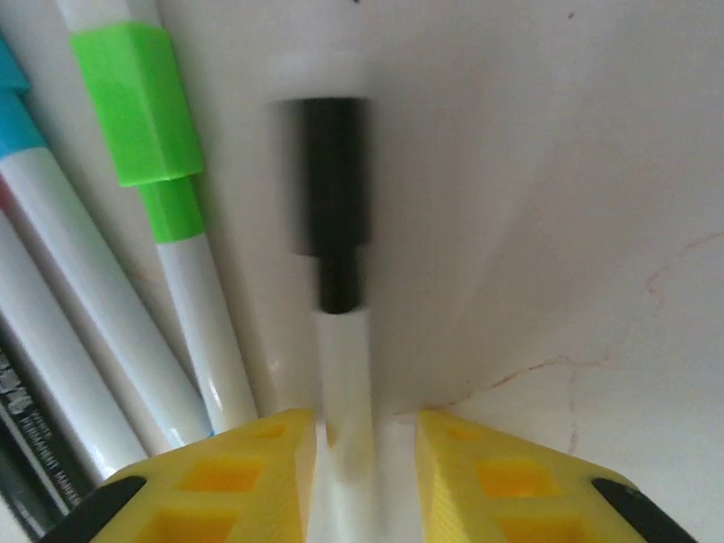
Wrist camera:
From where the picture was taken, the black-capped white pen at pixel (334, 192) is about 7 cm away.
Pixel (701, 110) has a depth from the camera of 7 cm.
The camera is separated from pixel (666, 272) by 7 cm.
